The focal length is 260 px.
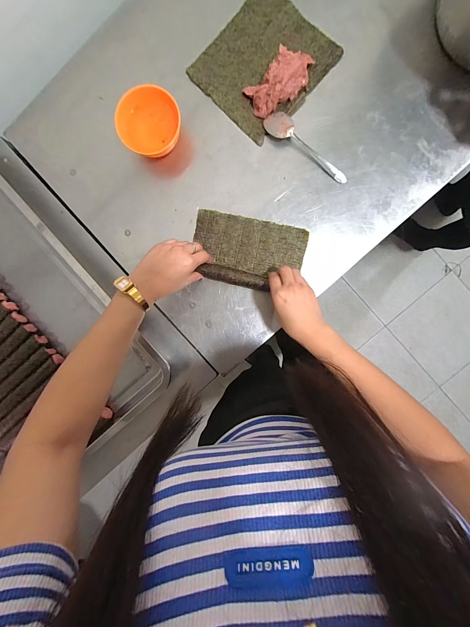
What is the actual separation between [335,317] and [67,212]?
1.11 meters

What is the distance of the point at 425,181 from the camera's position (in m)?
0.43

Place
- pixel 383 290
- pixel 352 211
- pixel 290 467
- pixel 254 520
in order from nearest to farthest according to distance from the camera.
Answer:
pixel 254 520
pixel 290 467
pixel 352 211
pixel 383 290

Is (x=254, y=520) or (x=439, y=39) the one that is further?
(x=439, y=39)

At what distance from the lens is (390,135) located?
16.94 inches

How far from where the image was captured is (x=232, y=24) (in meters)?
0.43

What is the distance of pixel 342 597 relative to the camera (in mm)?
132

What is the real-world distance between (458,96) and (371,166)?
16.6cm

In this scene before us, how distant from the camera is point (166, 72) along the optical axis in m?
0.45

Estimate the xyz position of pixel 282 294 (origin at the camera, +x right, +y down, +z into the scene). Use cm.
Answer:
(7.2, -2.9, 38.5)

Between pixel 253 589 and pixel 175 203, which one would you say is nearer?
pixel 253 589

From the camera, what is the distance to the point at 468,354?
1.22 m

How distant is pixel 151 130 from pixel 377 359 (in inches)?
49.22

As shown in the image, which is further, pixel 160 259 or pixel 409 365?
pixel 409 365

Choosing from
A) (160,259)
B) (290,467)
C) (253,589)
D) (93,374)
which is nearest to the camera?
(253,589)

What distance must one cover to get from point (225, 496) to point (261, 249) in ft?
1.23

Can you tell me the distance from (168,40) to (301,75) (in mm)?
238

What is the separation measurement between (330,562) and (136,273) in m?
0.36

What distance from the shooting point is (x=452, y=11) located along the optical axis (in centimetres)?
37.2

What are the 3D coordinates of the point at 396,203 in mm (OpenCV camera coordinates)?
(281, -191, 440)

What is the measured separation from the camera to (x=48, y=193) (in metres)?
0.49

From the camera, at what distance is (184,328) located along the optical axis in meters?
0.48

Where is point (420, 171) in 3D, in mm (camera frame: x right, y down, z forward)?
(318, -243, 432)
